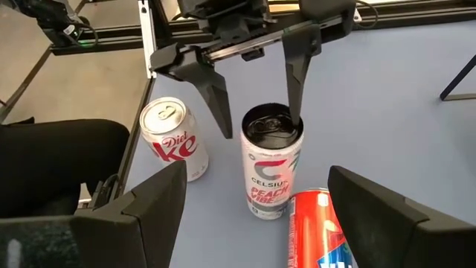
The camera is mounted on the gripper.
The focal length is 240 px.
Query: Which side would I find the red can at (320, 249) on relative to my fingers, left or right?
Result: In the photo, the red can at (320, 249) is found to the right of the gripper.
Query: Which side would I find the tall can at (169, 130) on relative to my fingers, left or right?
Result: In the photo, the tall can at (169, 130) is found to the left of the gripper.
Query: How far is it, along the gripper's heading, from the fingertips to the tall can at (169, 130)? Roughly is fine.
Result: The approach depth from the fingertips to the tall can at (169, 130) is about 16 cm.
Query: Give the along-axis distance from the fingertip plane to the red can at (320, 249). Roughly is fine.
Result: Depth-wise, along the approach, the red can at (320, 249) lies in front of the fingers by 9 cm.
